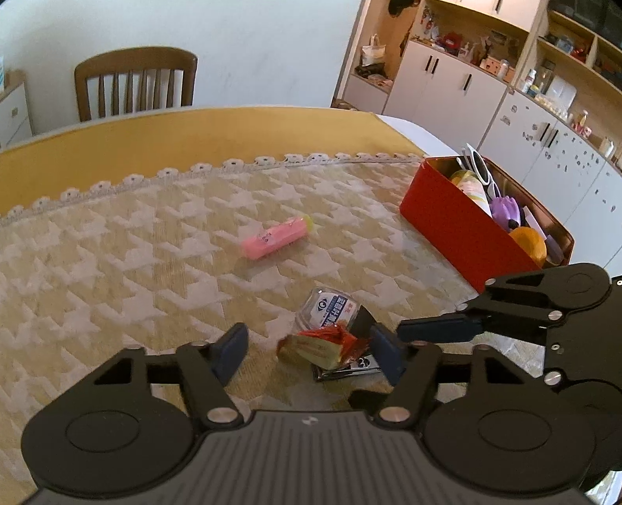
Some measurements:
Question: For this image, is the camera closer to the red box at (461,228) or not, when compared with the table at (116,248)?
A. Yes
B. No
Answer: B. No

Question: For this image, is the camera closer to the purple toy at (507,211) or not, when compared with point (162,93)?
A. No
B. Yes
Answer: B. Yes

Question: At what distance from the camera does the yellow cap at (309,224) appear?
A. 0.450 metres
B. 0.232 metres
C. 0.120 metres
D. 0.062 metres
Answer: B. 0.232 metres

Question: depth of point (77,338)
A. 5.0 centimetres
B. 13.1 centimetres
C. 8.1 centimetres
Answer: B. 13.1 centimetres

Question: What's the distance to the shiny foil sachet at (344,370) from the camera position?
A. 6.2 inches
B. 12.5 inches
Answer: A. 6.2 inches

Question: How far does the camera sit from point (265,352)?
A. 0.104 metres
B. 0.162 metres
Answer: B. 0.162 metres

